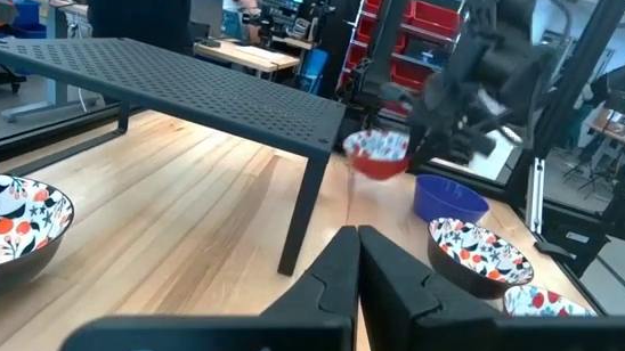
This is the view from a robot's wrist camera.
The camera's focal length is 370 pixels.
The spot at (287,160) has a depth from the camera of twenty-five inches.
The spot at (526,153) appears at a camera distance of twenty-eight inches.
From the camera, the spot at (191,81) is more distant than the spot at (299,143) by three inches.
Looking through the camera, the spot at (183,223) is about sixteen inches away.
The camera depth at the spot at (566,106) is twenty-six inches.
